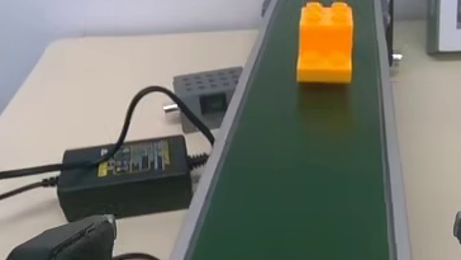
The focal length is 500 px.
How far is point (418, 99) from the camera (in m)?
0.45
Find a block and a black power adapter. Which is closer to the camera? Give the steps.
Block: pixel (326, 27), depth ≈ 30.9 cm
Black power adapter: pixel (146, 179), depth ≈ 34.7 cm
Depths: 30.9 < 34.7
Answer: block
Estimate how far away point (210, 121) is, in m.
0.44
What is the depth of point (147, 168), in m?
0.36
